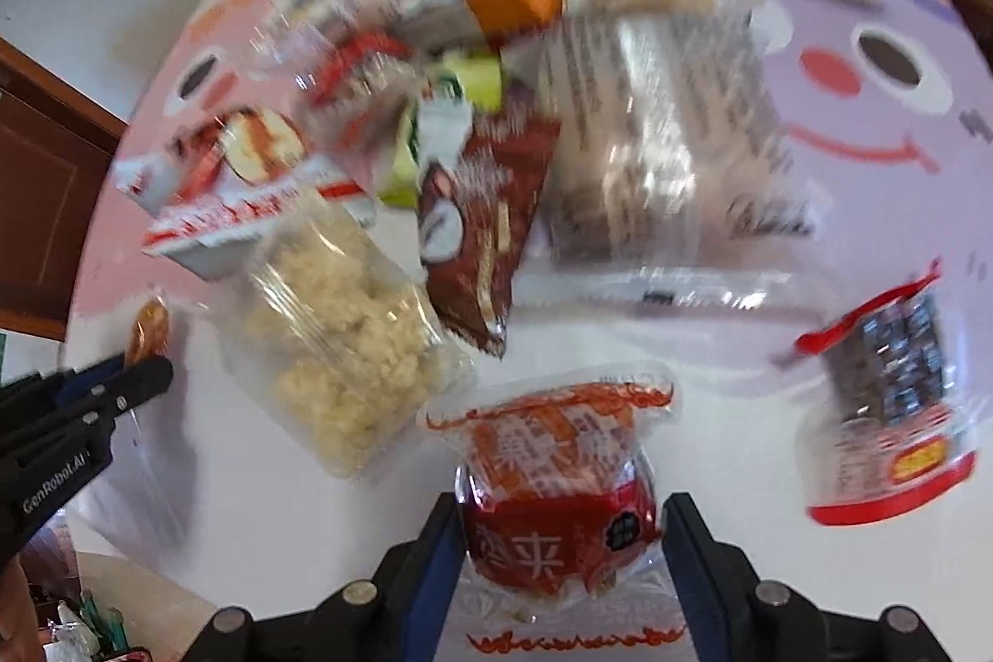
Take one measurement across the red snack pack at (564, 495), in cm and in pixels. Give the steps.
Real size ≈ 4.6 cm
Endpoints: (546, 388), (579, 579)
Size in the image = sqrt((579 - 546)^2 + (579 - 388)^2) = 194 px
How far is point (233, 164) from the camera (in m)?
0.126
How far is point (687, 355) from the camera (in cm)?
15.1
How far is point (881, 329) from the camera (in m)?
0.124
